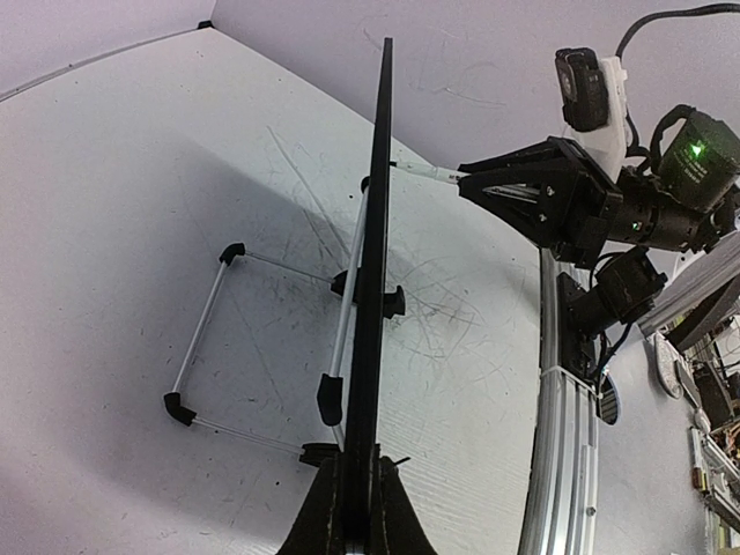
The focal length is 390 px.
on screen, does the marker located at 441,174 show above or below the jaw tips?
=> above
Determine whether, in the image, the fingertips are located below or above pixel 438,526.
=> above
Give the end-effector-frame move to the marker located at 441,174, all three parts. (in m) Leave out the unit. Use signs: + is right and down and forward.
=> 0.06, -0.03, 0.21
